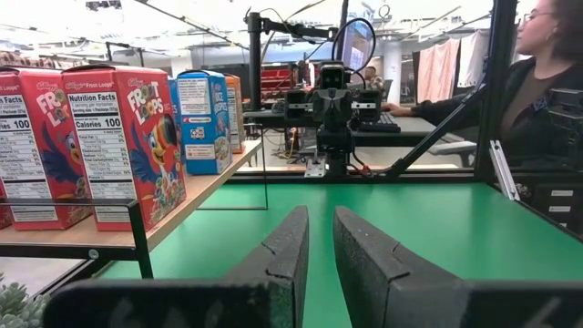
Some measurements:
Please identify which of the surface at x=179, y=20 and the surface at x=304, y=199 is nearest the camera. The surface at x=304, y=199 is the nearer one.
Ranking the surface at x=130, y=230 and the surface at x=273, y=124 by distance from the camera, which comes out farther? That would be the surface at x=273, y=124.
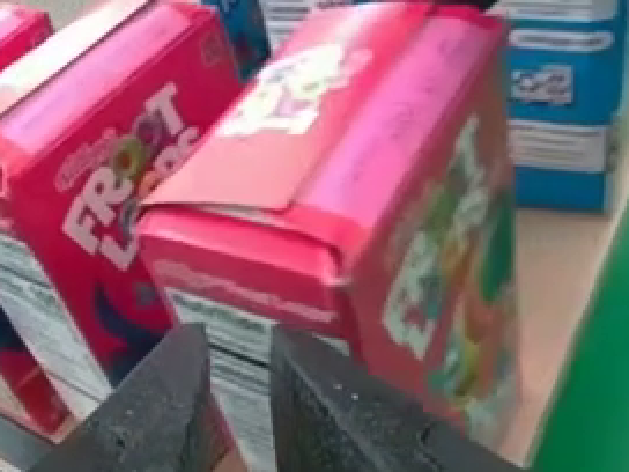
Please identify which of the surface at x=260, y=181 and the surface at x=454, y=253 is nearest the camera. The surface at x=260, y=181 is the nearer one.
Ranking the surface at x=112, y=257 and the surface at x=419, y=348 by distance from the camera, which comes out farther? That would be the surface at x=112, y=257.
